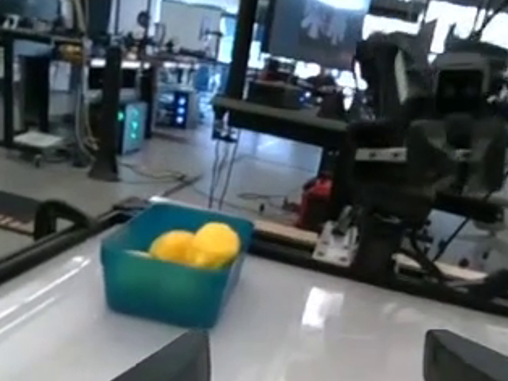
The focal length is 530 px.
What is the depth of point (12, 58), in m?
3.647
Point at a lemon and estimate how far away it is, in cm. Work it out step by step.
Location: (212, 251)
Endpoints: (190, 245), (240, 245)
Size in the image = 240 − 190 = 50 px
Physical size ≈ 5.0 cm
Depth = focal length × physical size ÷ size in the image = 530 × 5.0 ÷ 50 = 53.0 cm
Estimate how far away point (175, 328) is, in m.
0.505
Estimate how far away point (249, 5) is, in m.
1.267
